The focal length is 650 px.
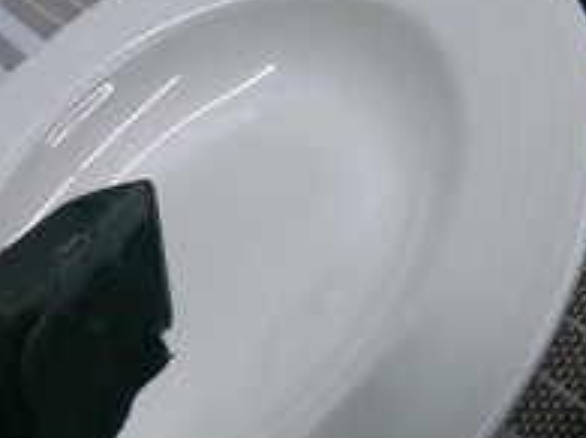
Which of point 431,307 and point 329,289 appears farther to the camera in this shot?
point 329,289

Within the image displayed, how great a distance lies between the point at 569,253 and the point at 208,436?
9.0 centimetres

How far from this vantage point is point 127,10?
228 millimetres

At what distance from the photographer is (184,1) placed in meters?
0.22

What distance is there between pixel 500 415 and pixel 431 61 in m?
0.09

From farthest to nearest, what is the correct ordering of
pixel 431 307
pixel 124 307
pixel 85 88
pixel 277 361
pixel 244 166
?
1. pixel 85 88
2. pixel 244 166
3. pixel 277 361
4. pixel 431 307
5. pixel 124 307

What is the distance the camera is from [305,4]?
19.4 centimetres

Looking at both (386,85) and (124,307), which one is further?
(386,85)

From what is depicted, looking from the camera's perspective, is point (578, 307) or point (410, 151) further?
point (410, 151)

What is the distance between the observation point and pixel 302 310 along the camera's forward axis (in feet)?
0.51

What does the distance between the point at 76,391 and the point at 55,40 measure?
7.24 inches

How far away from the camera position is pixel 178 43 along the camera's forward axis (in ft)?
0.72

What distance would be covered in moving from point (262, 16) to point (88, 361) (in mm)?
148

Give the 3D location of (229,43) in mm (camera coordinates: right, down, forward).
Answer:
(-19, -55, 213)

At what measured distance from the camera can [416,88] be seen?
0.16 m

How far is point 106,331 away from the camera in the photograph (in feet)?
0.28

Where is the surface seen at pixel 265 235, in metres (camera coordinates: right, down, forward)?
(-0.006, 0.004, 0.175)

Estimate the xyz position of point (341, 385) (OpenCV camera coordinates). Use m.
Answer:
(0.009, 0.032, 0.125)

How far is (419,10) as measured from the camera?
0.16 meters

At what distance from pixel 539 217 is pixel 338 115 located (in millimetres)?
86

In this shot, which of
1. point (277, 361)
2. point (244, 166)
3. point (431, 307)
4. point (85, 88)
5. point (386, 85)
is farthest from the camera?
point (85, 88)

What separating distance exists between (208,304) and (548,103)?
99 millimetres

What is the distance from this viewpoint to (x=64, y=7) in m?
0.35
